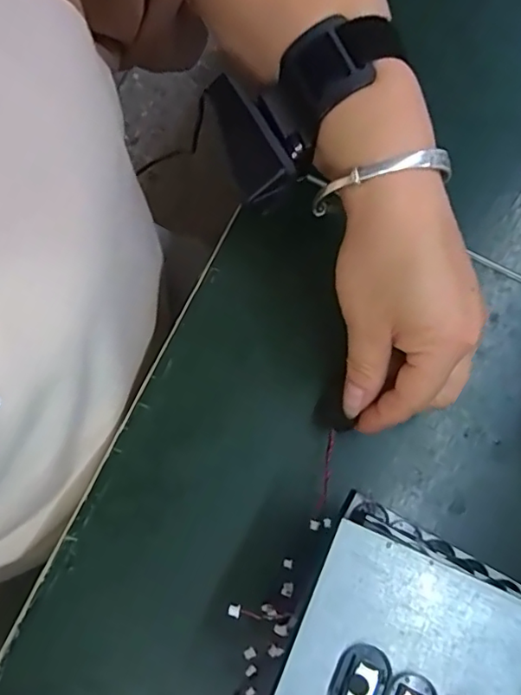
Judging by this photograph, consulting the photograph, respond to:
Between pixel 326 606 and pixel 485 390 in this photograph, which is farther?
pixel 485 390

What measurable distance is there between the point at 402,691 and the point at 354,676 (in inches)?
0.75

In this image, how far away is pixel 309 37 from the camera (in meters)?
0.254

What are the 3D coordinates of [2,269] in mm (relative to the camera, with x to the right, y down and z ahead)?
(-89, -26, 197)

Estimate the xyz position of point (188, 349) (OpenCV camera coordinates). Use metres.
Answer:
(-0.041, 0.003, 0.317)

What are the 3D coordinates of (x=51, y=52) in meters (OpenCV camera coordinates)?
(-0.069, -0.097, 0.194)

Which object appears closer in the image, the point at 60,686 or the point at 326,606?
the point at 326,606

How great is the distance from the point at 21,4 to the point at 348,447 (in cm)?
23.9

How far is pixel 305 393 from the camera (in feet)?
1.053

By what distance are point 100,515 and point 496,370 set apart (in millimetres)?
233

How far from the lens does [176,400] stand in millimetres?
310

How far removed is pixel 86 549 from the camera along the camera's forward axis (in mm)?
289

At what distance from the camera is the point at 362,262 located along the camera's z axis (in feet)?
0.813

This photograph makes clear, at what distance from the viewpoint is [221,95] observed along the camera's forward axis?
0.287 m

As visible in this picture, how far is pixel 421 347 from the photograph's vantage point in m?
0.244

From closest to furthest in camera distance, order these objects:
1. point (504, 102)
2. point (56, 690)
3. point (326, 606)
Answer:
point (326, 606), point (56, 690), point (504, 102)

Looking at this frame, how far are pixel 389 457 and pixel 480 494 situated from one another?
55 mm

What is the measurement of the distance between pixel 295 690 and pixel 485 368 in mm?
198

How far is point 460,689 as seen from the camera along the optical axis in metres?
0.202

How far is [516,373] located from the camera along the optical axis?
0.310m

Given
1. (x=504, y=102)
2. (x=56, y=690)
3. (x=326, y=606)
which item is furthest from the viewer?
(x=504, y=102)

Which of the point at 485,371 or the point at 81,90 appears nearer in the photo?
the point at 81,90

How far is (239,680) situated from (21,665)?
4.36 inches
